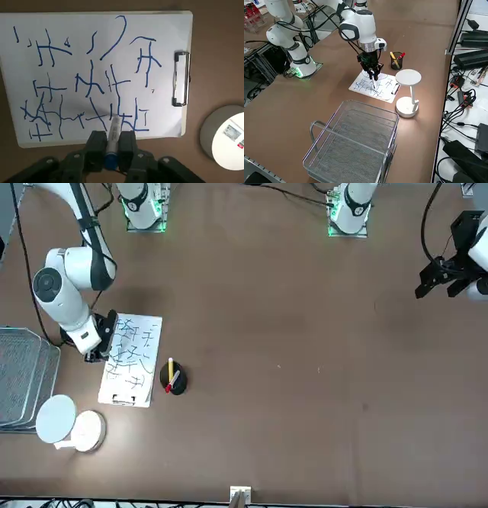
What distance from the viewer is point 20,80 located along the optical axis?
0.24 metres

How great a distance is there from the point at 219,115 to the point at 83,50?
0.863 feet

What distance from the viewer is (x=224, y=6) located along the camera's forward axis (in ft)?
0.79

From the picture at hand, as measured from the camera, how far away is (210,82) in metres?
0.27

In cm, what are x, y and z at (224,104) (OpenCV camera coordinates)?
(19.5, 2.1, 28.0)

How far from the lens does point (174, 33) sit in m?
0.24

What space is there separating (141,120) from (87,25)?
18.5cm

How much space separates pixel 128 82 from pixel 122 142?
0.14 meters

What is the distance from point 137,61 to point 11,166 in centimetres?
30.0

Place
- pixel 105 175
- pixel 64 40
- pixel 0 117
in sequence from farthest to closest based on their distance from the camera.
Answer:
pixel 105 175
pixel 0 117
pixel 64 40

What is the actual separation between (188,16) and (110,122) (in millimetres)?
220

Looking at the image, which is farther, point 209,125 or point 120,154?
point 209,125

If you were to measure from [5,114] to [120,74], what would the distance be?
20.7 centimetres

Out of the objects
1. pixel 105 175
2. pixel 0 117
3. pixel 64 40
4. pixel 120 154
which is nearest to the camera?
pixel 120 154

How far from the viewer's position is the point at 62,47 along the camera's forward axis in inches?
9.08

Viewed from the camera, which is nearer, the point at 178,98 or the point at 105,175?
the point at 178,98

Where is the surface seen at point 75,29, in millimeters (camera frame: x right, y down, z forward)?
(-73, -99, 227)

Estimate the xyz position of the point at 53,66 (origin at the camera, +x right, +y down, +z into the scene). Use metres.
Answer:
(-0.112, -0.043, 0.236)

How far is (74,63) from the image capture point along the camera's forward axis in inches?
9.36

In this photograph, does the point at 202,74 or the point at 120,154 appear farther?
the point at 202,74

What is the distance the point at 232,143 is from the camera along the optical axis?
0.27 meters

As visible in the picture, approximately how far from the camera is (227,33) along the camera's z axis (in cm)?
25.0

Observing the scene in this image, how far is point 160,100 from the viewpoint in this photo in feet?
0.86
